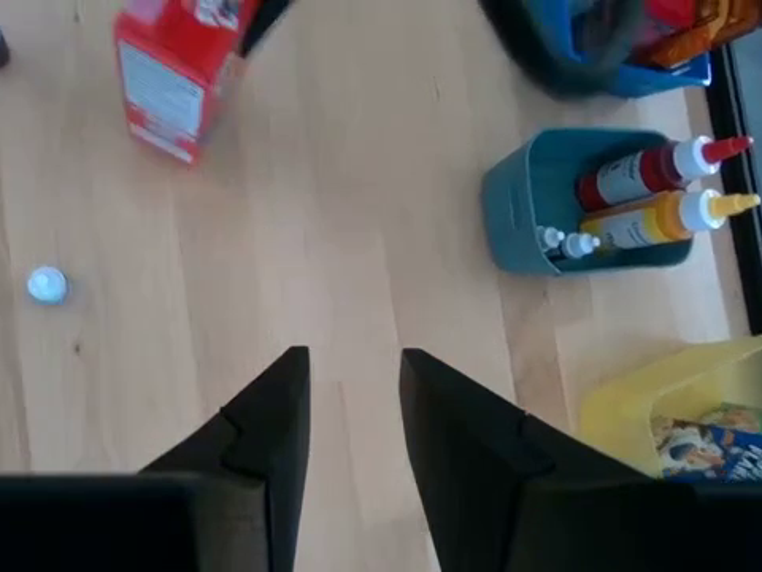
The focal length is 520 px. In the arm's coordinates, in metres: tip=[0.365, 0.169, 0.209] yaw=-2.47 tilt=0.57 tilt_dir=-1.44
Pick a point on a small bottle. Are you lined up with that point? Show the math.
Small bottle: pixel (658, 169)
Where the gripper would land: (217, 355)
Offset right in the image ~ 0.301 m
Offset up in the image ~ 0.133 m
Image right, in the arm's axes = (cos(yaw), sin(yaw)) = (cos(-2.47), sin(-2.47)) = (-0.783, -0.622)
Image up, in the arm's axes = (-sin(yaw), cos(yaw)) = (0.622, -0.783)
Move = offset right * image right + offset up * image up = 0.301 * (-0.783, -0.622) + 0.133 * (0.622, -0.783) = (-0.153, -0.291) m
New position = tip + move = (0.365, 0.169) + (-0.153, -0.291) = (0.212, -0.122) m
Distance to move = sqrt((-0.153)**2 + (-0.291)**2) = 0.329 m
Lined up (within 0.02 m)? 0.329 >= 0.02, so no
